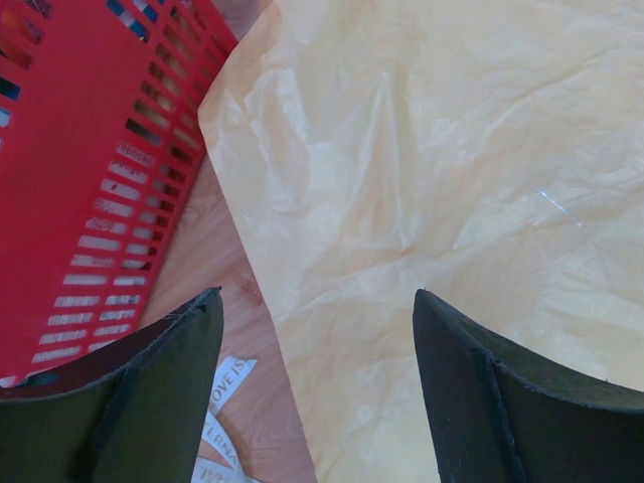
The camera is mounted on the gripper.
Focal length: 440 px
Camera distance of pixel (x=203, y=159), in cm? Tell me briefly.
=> The estimated depth of pixel (x=203, y=159) from the camera is 42.1 cm.
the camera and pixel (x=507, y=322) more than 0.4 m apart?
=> no
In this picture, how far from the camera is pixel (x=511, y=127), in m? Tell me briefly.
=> The estimated depth of pixel (x=511, y=127) from the camera is 0.322 m.
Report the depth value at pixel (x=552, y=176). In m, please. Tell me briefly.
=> In this image, the depth of pixel (x=552, y=176) is roughly 0.306 m.
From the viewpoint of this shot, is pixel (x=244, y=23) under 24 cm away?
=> no
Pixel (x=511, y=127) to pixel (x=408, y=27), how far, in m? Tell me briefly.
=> In the real scene, pixel (x=511, y=127) and pixel (x=408, y=27) are separated by 0.120 m, point to point.
